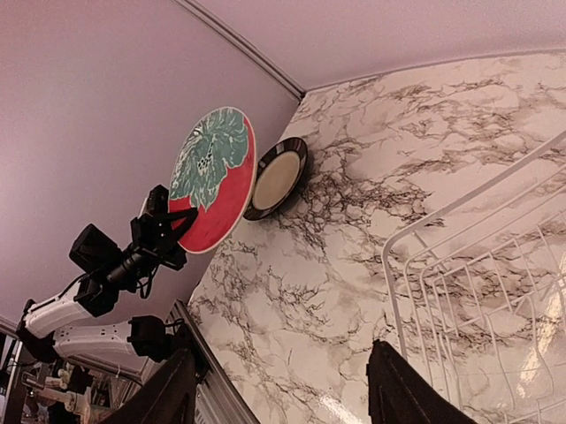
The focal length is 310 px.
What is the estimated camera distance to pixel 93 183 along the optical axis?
668 mm

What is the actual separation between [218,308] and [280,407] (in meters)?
0.300

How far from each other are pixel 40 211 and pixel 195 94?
514mm

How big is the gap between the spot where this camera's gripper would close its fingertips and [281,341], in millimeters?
400

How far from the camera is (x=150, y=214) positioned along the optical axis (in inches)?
18.48

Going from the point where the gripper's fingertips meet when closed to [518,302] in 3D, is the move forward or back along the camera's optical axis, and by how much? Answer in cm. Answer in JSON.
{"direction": "forward", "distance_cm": 13.8}

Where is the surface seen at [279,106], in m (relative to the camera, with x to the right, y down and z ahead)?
(0.013, -0.319, 0.905)

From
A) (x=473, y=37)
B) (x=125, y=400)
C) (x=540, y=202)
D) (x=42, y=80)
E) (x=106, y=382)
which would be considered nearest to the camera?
(x=540, y=202)

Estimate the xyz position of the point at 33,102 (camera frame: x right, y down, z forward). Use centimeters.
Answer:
(-59.8, -26.6, 55.4)

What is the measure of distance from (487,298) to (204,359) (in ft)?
1.785

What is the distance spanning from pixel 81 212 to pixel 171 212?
379mm

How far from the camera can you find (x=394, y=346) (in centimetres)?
31.8

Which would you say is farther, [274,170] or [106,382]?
[106,382]

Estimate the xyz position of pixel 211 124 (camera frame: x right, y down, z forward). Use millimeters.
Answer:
(-104, -138, 478)

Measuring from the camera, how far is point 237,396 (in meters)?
0.462

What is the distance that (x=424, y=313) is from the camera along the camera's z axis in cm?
31.2

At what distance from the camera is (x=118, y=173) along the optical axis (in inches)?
27.47

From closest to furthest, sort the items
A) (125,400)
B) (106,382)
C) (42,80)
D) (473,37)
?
(473,37), (42,80), (125,400), (106,382)

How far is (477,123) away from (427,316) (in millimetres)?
282

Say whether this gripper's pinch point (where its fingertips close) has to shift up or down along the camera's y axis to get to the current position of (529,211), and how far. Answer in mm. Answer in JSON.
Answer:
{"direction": "up", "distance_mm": 50}

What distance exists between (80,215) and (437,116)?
80.5 cm

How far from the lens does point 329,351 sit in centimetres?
38.4

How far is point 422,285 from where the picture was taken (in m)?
0.331

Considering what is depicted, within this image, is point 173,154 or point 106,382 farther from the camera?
point 106,382

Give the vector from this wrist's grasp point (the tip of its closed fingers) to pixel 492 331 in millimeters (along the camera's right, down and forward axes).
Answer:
(219, 72, 145)

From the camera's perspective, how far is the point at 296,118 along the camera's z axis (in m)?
0.816

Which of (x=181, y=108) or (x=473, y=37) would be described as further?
(x=181, y=108)
